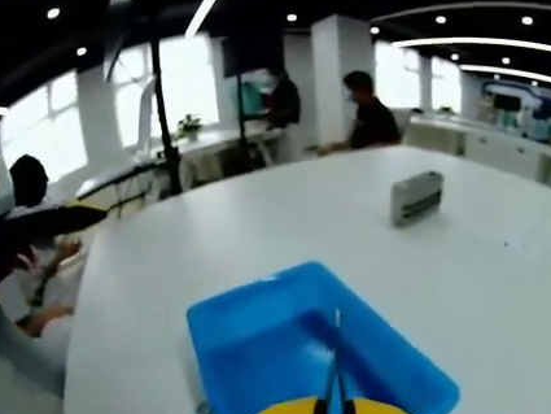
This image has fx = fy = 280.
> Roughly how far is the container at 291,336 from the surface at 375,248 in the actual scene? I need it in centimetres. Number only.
18.2
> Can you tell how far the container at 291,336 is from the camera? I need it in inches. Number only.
8.8
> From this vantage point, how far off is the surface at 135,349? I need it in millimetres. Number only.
235
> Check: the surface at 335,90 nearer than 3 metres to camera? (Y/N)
N
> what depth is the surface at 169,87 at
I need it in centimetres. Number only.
362.8
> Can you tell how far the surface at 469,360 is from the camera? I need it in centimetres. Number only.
15.7
